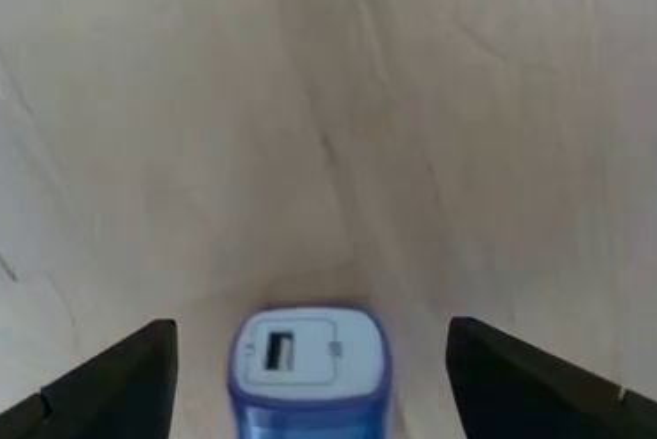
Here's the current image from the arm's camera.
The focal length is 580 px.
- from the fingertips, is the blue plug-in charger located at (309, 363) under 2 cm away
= yes
